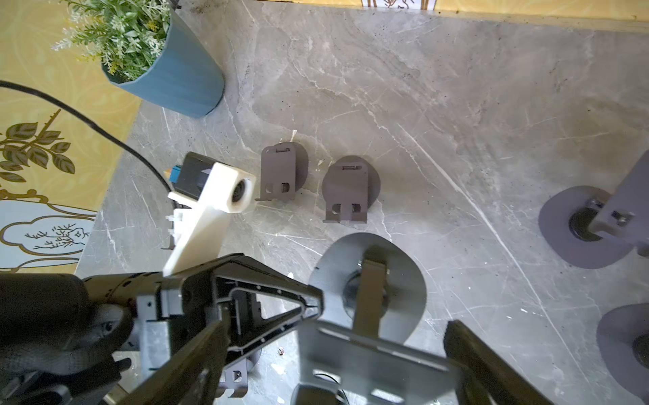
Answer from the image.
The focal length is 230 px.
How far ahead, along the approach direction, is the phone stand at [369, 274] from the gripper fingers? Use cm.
around 5.2cm

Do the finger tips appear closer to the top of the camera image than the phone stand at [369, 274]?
no

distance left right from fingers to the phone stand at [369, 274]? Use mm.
right 24mm

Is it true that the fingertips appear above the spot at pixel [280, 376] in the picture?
yes

